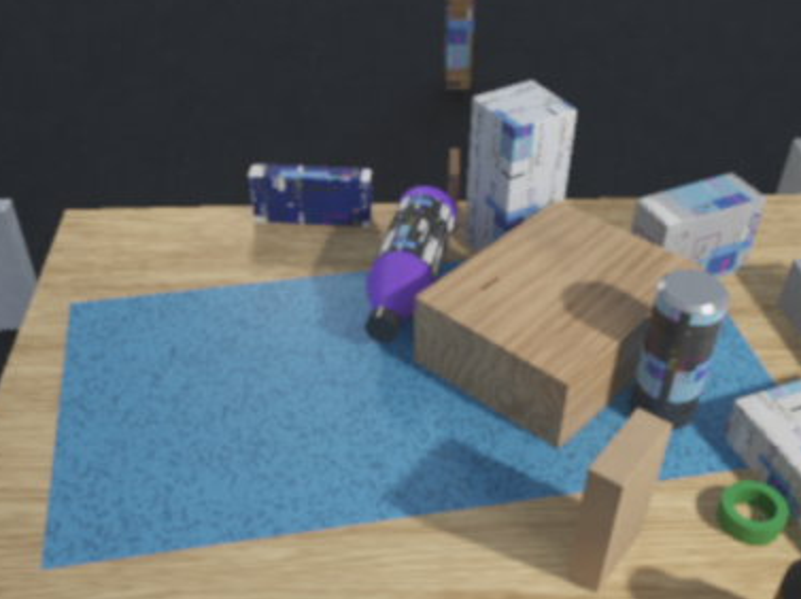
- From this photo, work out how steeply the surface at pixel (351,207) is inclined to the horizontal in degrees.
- 90°.
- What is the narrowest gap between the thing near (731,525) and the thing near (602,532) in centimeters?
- 6 cm.
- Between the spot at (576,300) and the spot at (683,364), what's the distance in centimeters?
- 11 cm.
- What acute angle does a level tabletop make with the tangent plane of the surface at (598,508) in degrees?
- 90°.
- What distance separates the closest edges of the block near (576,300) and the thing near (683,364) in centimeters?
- 1 cm.
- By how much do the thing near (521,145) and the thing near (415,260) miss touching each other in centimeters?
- 1 cm.
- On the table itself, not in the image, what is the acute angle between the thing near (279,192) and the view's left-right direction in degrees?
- 4°.
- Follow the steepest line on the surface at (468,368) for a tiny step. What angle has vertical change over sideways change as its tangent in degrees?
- 90°.
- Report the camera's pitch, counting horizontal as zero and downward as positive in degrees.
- 39°.
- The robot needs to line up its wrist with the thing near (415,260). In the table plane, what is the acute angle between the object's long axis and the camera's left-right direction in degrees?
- 76°.
